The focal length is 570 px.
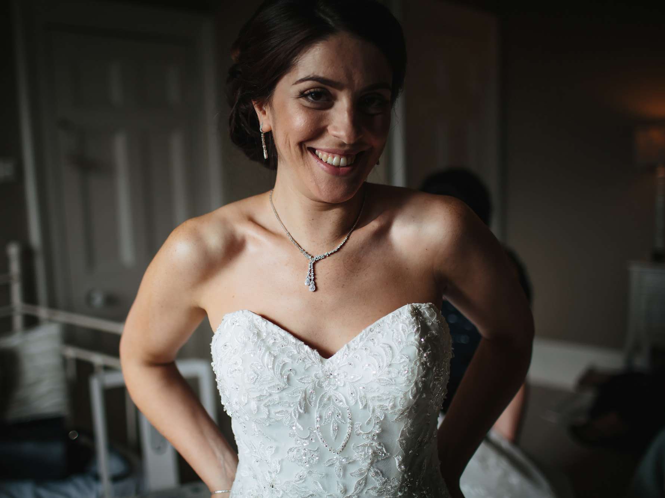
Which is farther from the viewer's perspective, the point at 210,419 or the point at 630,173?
the point at 630,173

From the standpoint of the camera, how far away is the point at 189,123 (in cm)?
335

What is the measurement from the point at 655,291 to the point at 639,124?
3.97 ft

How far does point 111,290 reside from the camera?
302 cm

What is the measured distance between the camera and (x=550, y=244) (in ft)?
14.9

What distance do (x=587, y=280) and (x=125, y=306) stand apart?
3358mm

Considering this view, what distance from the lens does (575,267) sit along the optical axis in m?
4.45

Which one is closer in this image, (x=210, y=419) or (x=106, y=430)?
(x=210, y=419)

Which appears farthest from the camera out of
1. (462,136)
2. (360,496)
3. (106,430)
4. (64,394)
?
(462,136)

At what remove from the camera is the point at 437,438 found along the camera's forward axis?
3.40 ft

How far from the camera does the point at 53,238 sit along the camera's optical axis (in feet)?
9.33

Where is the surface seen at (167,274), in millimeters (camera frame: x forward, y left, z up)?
(960, 279, -42)

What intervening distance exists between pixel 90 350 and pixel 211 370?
1167 millimetres

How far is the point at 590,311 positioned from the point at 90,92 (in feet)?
12.4

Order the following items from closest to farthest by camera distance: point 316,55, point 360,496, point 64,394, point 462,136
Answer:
point 316,55, point 360,496, point 64,394, point 462,136

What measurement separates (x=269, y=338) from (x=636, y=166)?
3839 millimetres

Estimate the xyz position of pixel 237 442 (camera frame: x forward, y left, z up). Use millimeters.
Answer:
(1017, 170, -346)

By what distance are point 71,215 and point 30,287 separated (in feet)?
1.35

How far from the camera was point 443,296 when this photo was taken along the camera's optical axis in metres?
1.04

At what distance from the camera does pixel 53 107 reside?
278cm

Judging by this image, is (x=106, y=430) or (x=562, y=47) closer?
(x=106, y=430)

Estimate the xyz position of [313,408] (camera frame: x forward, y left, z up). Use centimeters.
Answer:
(92, 3, -26)

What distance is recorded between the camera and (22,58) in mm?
2677
